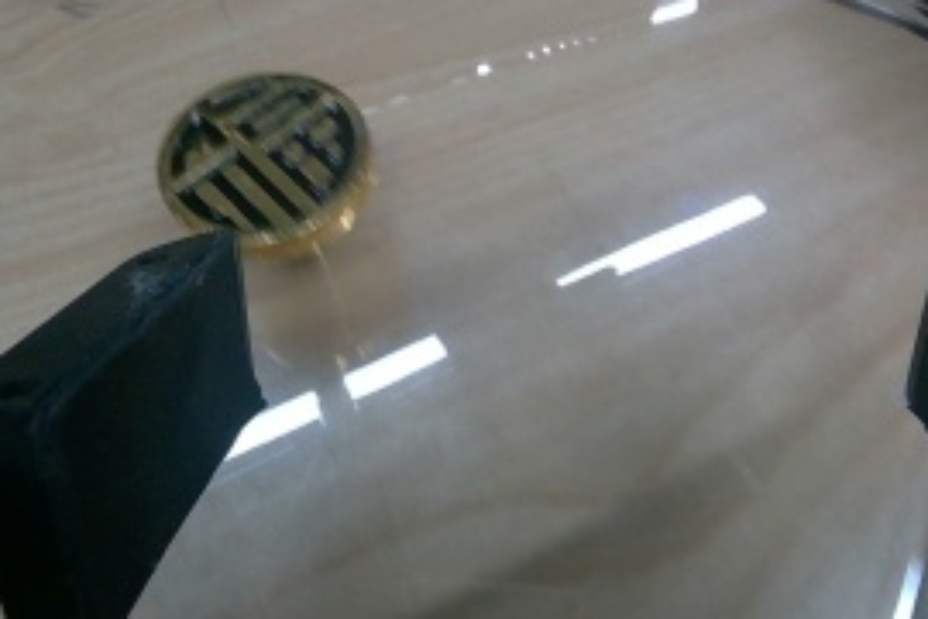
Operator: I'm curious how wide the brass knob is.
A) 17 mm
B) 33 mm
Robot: B
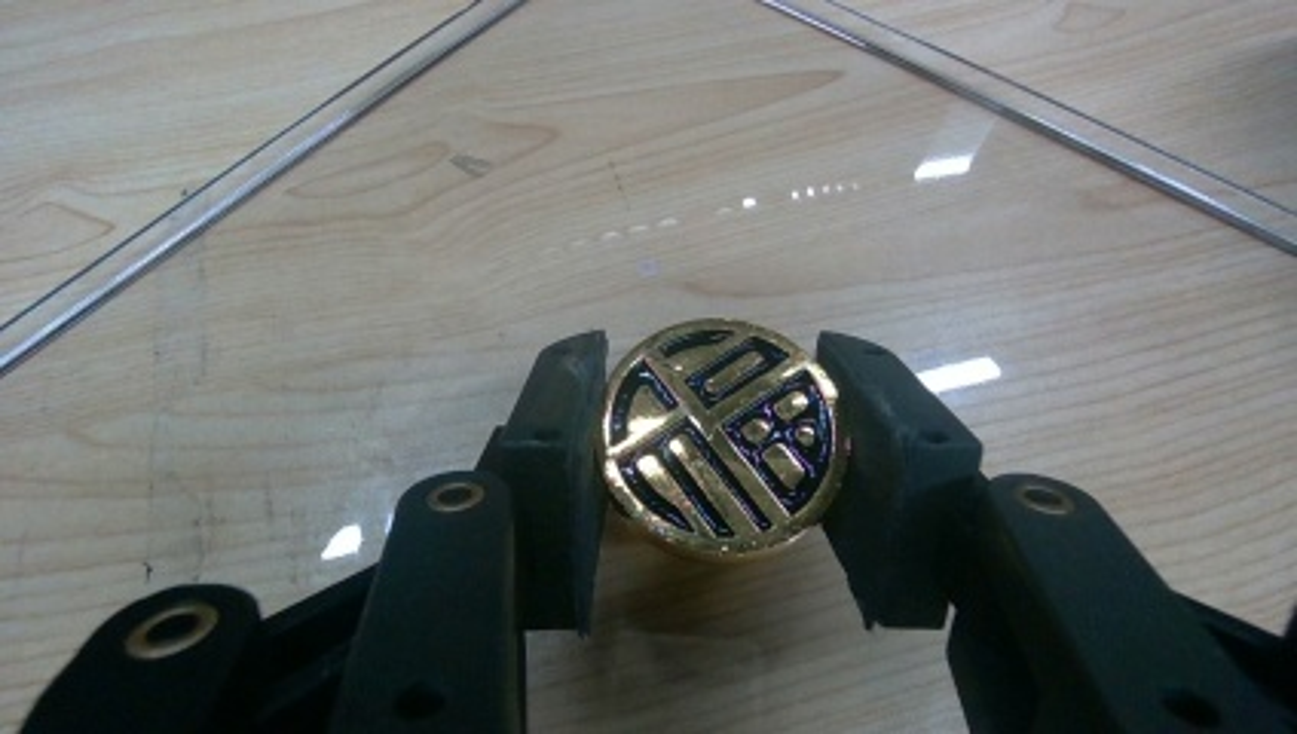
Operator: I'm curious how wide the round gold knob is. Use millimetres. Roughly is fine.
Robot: 26 mm
